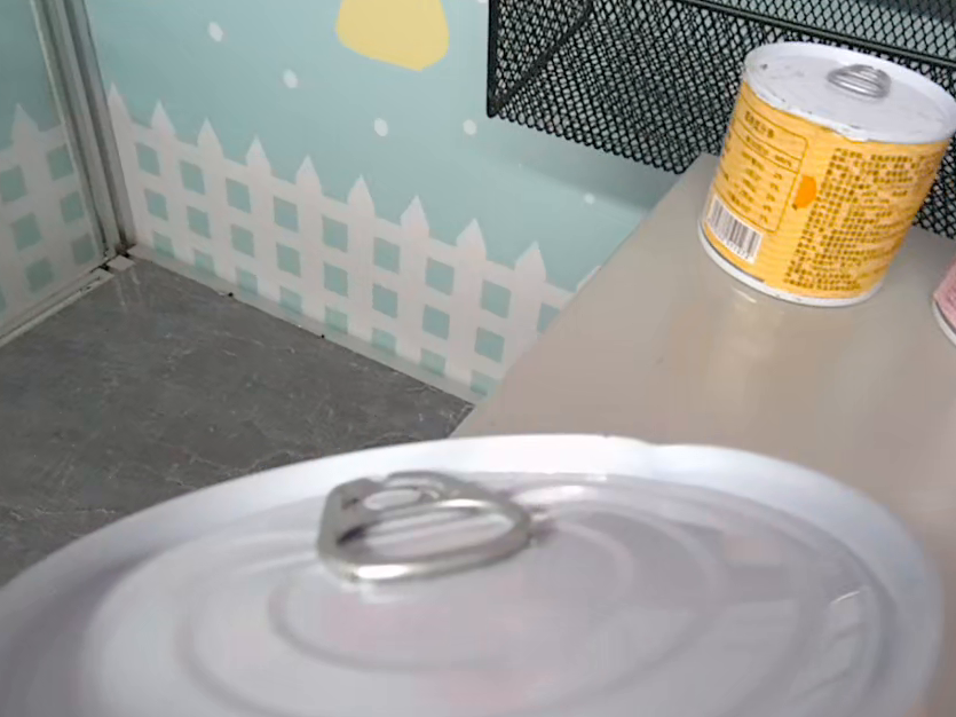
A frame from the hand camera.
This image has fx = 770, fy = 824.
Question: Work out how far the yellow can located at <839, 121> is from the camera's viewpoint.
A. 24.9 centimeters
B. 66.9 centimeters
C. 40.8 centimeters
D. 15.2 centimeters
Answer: A. 24.9 centimeters

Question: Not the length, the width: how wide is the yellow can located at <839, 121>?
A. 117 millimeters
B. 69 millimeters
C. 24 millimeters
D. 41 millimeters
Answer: B. 69 millimeters

